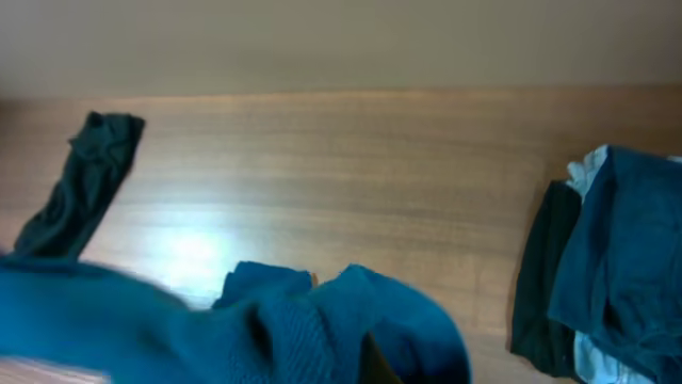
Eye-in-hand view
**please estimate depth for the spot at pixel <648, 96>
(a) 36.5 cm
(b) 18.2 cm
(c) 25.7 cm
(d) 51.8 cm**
(d) 51.8 cm

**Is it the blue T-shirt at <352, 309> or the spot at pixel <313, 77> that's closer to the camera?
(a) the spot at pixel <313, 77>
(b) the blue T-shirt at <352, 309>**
(b) the blue T-shirt at <352, 309>

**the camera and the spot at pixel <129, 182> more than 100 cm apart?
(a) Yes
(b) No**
(b) No

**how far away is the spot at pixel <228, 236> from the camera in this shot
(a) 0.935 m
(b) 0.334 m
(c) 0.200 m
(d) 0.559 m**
(d) 0.559 m

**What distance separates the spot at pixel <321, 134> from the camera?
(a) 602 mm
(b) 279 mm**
(a) 602 mm

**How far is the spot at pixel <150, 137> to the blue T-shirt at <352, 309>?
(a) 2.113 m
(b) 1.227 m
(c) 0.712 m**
(c) 0.712 m

